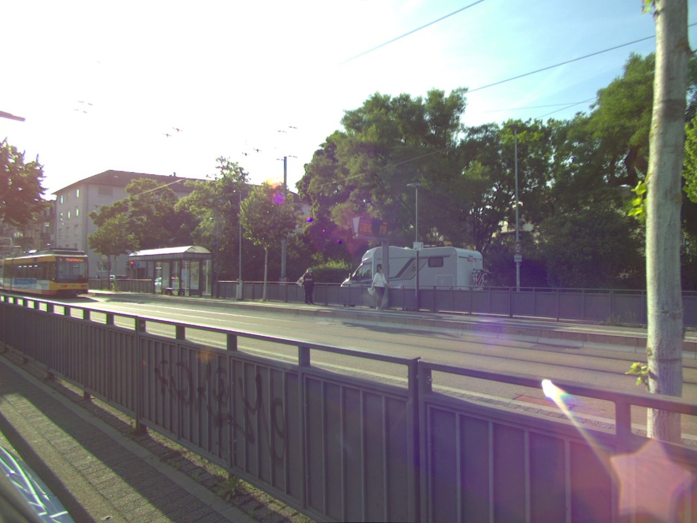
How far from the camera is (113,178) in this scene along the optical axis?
242 ft

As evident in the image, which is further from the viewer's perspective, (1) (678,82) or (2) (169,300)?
(2) (169,300)

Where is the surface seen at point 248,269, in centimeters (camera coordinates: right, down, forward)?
(-873, 67, 3853)

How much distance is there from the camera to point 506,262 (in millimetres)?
23250

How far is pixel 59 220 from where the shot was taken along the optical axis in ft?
258

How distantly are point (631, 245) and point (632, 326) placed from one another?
12564 mm

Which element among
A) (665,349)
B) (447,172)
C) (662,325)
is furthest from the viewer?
(447,172)

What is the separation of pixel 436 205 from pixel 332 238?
66.6ft

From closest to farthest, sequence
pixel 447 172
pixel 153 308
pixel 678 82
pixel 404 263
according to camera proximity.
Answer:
pixel 678 82 → pixel 404 263 → pixel 153 308 → pixel 447 172

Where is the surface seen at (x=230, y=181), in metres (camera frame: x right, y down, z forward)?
(-10.85, -7.23, 40.84)

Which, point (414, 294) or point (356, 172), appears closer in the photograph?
point (414, 294)

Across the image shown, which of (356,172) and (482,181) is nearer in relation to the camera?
(356,172)

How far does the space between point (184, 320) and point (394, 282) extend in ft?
27.6

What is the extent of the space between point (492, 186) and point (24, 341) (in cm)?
3419

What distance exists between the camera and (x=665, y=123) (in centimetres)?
155

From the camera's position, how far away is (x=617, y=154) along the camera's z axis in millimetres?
17474

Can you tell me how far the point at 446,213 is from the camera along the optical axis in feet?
87.2

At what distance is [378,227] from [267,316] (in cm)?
562

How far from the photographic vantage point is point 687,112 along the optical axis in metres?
1.48

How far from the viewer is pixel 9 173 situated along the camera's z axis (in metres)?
13.7

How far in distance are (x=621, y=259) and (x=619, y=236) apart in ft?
3.95

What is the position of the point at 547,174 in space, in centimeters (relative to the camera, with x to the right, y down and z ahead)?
(1597, -674, 3414)

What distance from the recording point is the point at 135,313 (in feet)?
64.7
